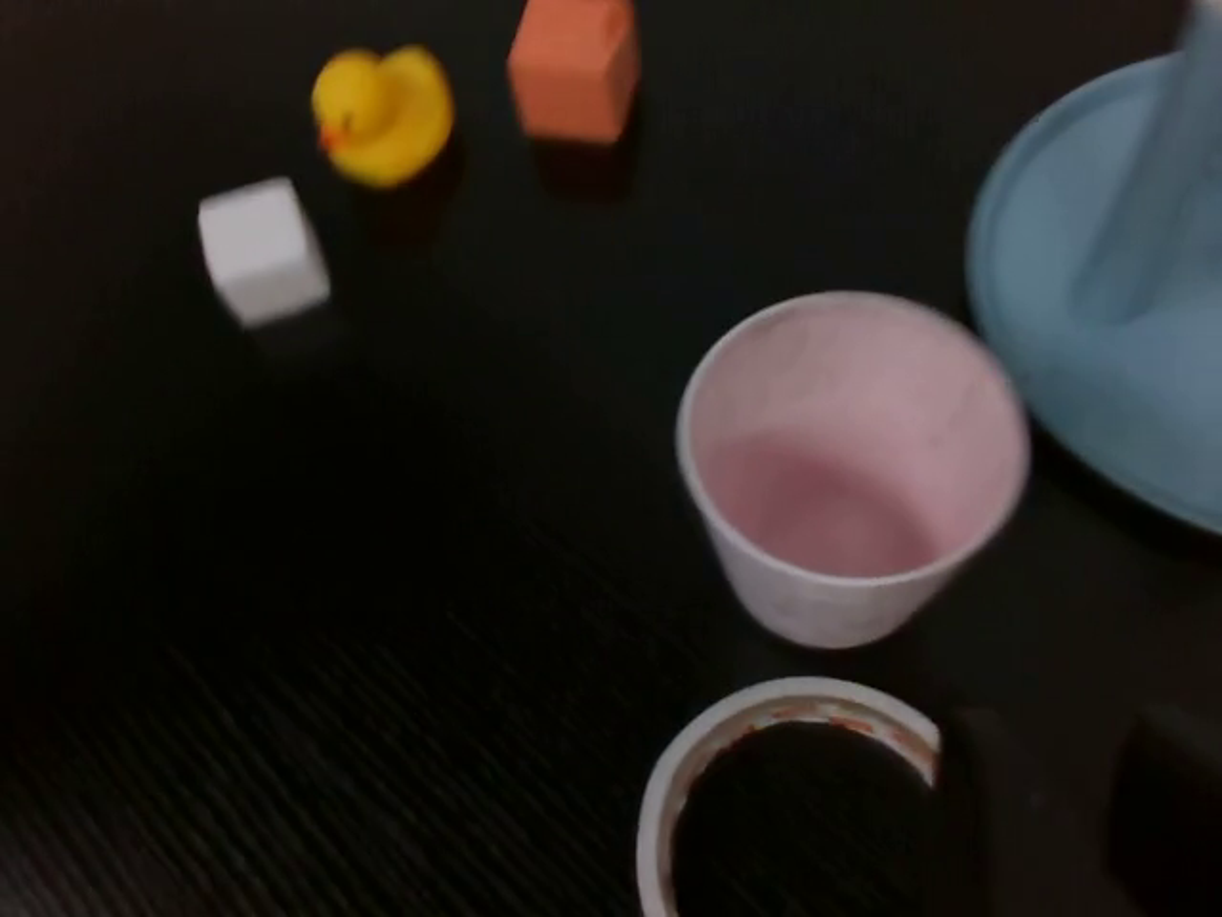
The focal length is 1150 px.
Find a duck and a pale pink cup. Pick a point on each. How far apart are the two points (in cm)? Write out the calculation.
Duck: at (384, 109), depth ≈ 42.9 cm
Pale pink cup: at (875, 497), depth ≈ 35.9 cm
Gap in the image plane ≈ 21.8 cm
Depth gap = 42.9 − 35.9 = 7.0 cm
Distance = √(gap in the image plane² + depth gap²) = √(21.8² + 7.0²) = 22.9 cm
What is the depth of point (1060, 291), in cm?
38.4
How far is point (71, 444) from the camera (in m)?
0.406
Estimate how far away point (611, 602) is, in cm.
36.1
